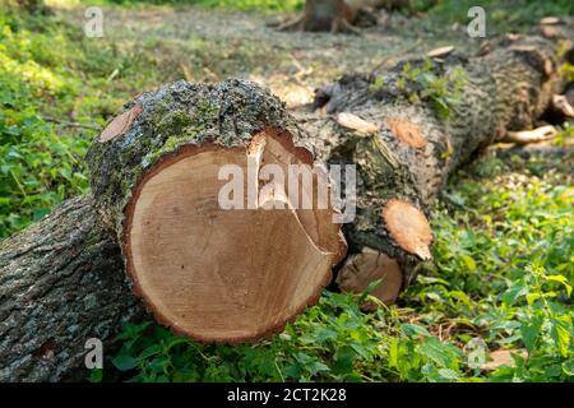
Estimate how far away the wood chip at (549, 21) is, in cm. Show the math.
Edges: (539, 21), (560, 21)
True size ~ 22.5 cm
Apparent size = 560 - 539 = 21 px
Focal length ~ 730 px
Distance = focal length * true size / apparent size = 730 * 22.5 / 21 = 782.1 cm
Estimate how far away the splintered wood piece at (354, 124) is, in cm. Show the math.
Edges: (336, 116), (376, 131)
True size ~ 21.4 cm
Apparent size = sqrt((376 - 336)**2 + (131 - 116)**2) = 43 px
Distance = focal length * true size / apparent size = 730 * 21.4 / 43 = 363.3 cm
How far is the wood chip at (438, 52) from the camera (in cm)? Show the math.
Edges: (426, 55), (454, 48)
True size ~ 21.9 cm
Apparent size = sqrt((454 - 426)**2 + (55 - 48)**2) = 29 px
Distance = focal length * true size / apparent size = 730 * 21.9 / 29 = 551.3 cm
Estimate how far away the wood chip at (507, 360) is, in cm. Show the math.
Edges: (482, 365), (528, 357)
True size ~ 18.7 cm
Apparent size = sqrt((528 - 482)**2 + (365 - 357)**2) = 47 px
Distance = focal length * true size / apparent size = 730 * 18.7 / 47 = 290.4 cm
